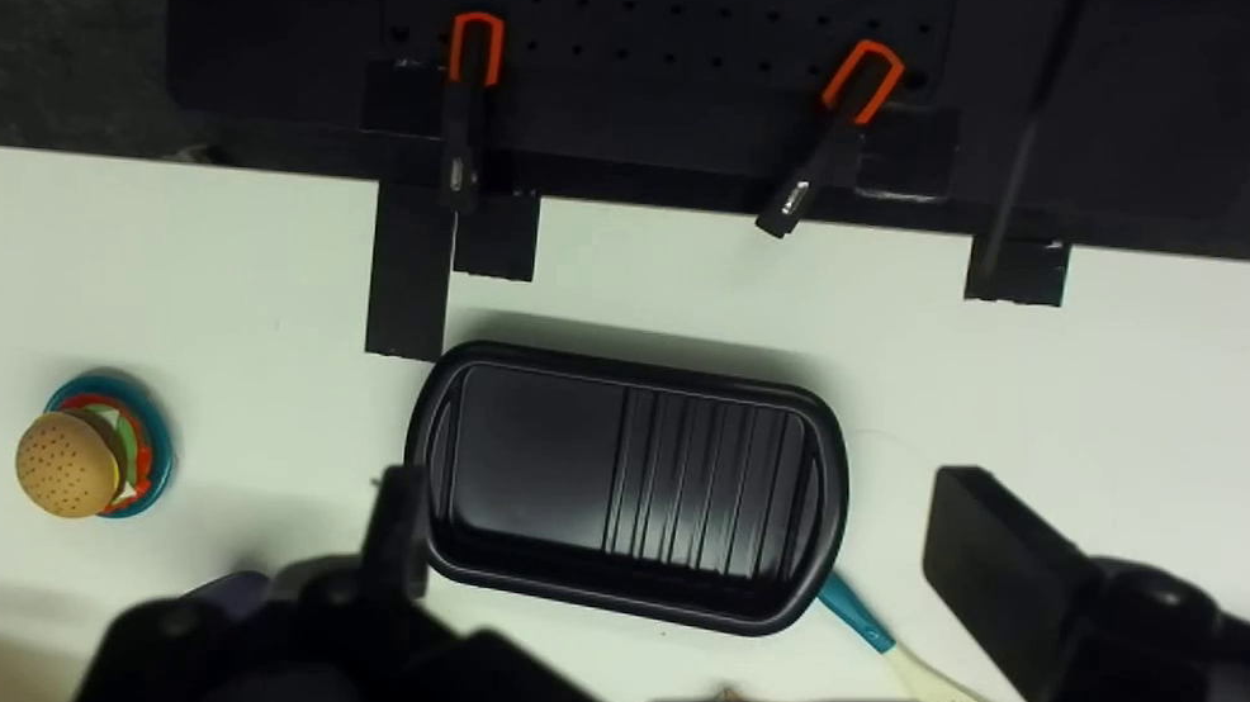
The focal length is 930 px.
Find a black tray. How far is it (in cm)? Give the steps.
Position in the image: (639, 482)
Endpoints: (407, 456), (844, 522)
Span in pixels = √((844 − 407)² + (522 − 456)²) = 442 px
True span ≈ 25.8 cm
Depth = focal length × true span / span in pixels = 930 × 25.8 / 442 = 54.3 cm
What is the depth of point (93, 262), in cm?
62.3
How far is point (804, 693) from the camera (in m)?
0.582
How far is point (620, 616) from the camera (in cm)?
59.5
